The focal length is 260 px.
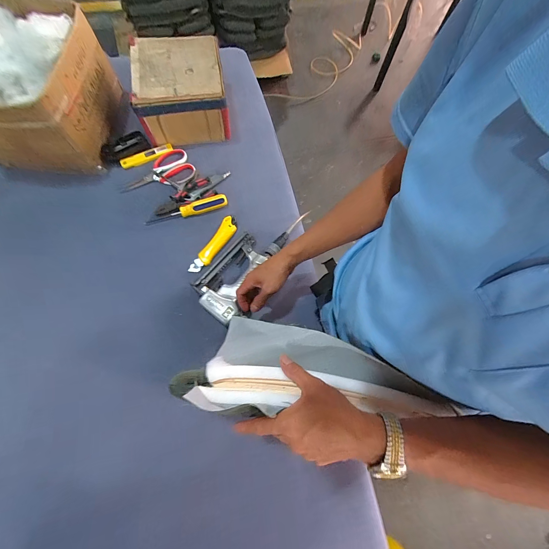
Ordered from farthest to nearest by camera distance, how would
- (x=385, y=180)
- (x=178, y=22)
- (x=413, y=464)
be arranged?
(x=178, y=22), (x=385, y=180), (x=413, y=464)

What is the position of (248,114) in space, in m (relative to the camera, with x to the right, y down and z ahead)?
(-0.077, -0.482, 0.778)

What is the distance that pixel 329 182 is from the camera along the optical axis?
1.57 metres

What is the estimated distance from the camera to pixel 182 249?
0.61m

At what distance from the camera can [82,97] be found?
58.7 centimetres

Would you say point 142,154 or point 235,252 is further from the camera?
point 142,154

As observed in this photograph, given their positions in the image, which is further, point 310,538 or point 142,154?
point 142,154

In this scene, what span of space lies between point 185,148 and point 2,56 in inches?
14.22

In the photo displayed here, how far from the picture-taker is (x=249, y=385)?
0.35 m

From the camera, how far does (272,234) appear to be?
628mm

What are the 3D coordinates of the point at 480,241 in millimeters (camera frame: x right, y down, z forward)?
(151, -24, 189)

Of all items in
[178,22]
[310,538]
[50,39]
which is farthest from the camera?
[178,22]

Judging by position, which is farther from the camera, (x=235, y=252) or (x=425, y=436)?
(x=235, y=252)

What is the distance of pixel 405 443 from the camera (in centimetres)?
26.5

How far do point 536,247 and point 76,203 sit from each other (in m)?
0.81

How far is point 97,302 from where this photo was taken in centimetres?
57.2

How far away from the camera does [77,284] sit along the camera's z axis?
0.58m

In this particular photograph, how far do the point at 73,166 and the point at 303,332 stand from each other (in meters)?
0.70

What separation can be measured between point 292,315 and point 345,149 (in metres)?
1.49

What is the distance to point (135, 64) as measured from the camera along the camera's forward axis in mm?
607

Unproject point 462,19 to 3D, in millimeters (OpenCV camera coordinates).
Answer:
(145, -197, 200)

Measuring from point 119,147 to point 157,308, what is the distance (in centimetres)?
45.2

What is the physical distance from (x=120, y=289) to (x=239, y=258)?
274mm
